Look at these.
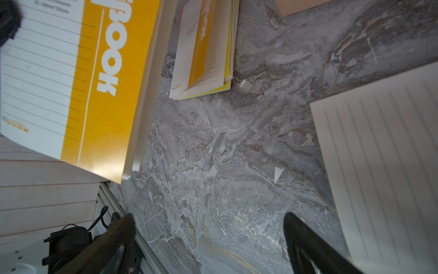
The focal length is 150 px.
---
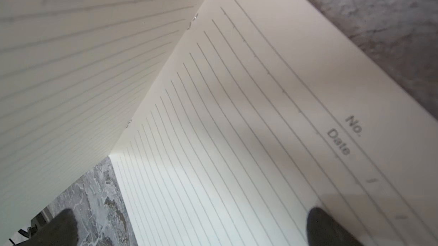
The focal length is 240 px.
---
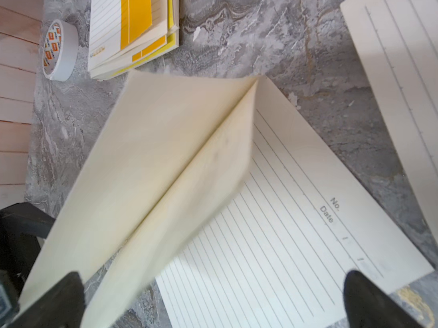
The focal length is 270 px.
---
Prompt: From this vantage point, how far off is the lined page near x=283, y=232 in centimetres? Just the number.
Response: 18.1

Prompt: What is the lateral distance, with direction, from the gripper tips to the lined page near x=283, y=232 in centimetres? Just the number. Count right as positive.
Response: 4.4

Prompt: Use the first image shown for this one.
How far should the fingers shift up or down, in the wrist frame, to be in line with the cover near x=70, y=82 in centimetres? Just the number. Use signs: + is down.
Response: -6.6

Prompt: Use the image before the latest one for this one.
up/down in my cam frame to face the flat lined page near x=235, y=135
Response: up

